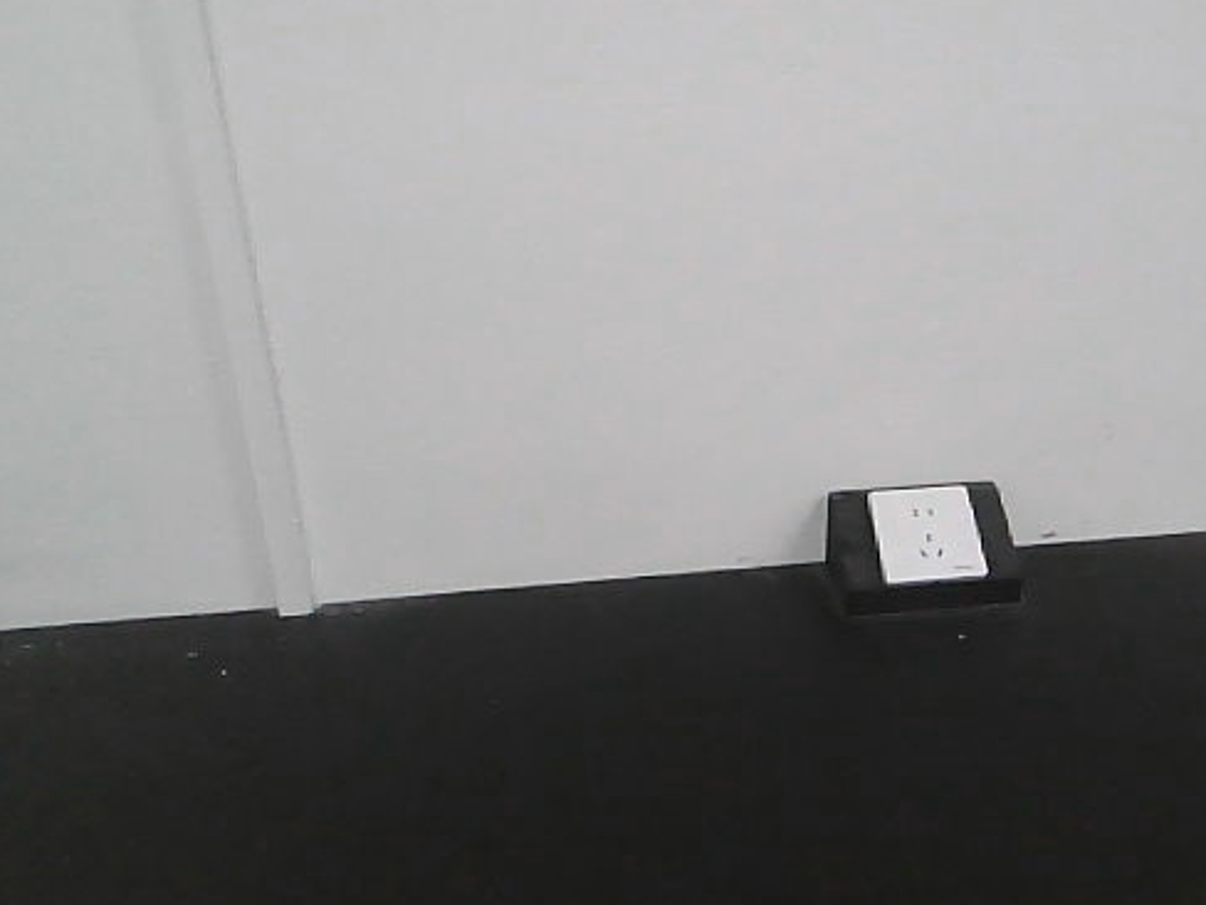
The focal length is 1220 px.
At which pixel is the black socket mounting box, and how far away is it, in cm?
(915, 547), 98.4 cm
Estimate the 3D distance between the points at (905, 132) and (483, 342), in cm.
35.6
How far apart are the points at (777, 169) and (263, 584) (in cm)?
53.3
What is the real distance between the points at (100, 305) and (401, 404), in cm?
21.7
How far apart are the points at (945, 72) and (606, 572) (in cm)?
48.1
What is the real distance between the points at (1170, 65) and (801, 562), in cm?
49.4
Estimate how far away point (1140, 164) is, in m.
0.96
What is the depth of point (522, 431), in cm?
96.0
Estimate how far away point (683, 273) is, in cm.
93.3
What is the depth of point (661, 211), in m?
0.91
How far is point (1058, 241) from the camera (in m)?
0.97
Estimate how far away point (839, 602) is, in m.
0.99
